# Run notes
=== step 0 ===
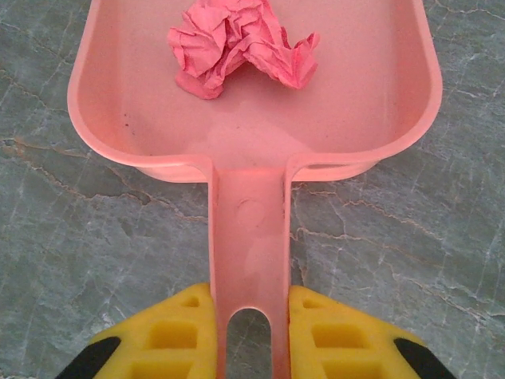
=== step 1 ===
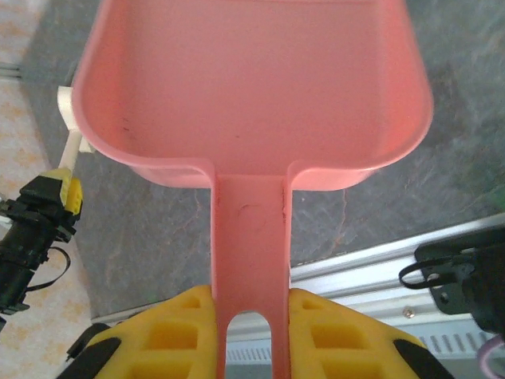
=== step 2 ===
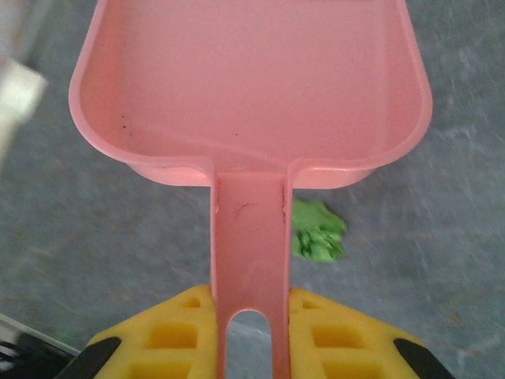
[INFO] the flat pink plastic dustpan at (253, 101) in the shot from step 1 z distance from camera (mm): 146
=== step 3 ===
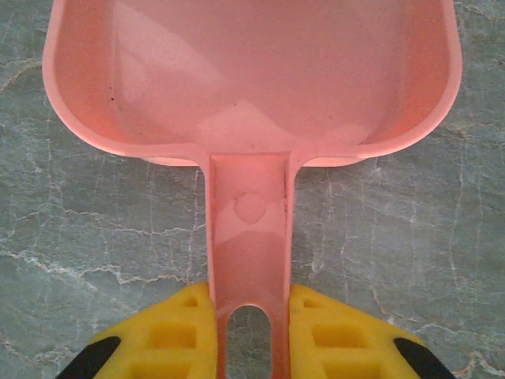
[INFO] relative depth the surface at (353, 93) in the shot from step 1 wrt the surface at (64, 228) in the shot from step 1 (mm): -325
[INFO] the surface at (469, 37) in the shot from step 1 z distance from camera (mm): 260
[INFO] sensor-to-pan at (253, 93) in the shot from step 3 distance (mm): 130
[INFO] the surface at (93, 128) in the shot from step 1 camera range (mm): 115
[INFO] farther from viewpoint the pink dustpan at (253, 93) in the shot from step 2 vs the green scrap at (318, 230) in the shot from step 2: green scrap
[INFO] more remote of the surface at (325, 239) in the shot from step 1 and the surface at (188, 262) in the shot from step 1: surface at (188, 262) in the shot from step 1
